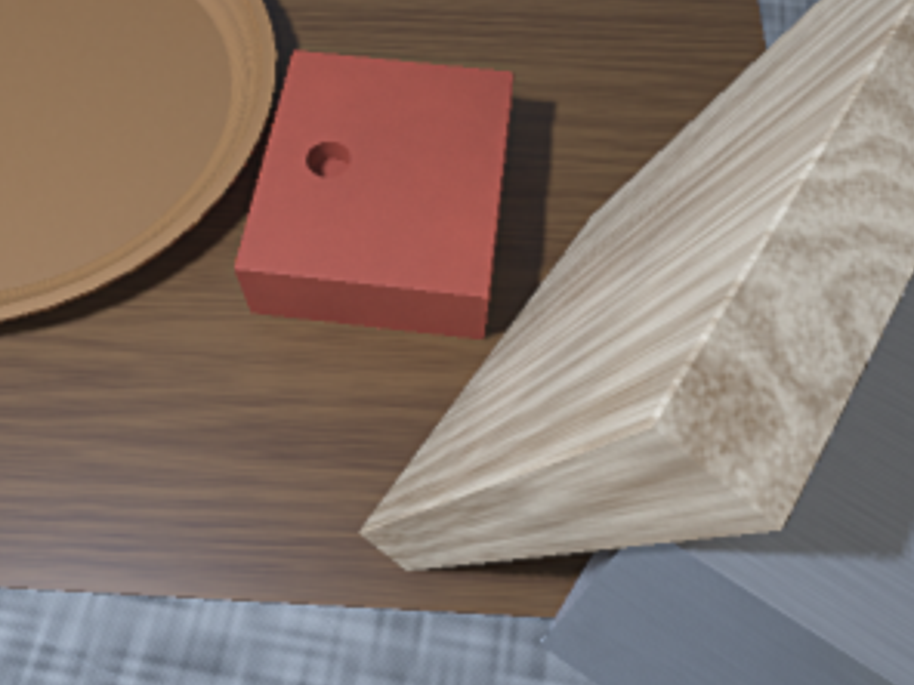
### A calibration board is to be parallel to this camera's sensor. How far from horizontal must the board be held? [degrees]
27

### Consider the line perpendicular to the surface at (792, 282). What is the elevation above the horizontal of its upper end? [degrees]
72

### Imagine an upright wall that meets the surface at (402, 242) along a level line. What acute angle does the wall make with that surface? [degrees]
90

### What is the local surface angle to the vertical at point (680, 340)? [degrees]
19

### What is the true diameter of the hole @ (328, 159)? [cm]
1.3

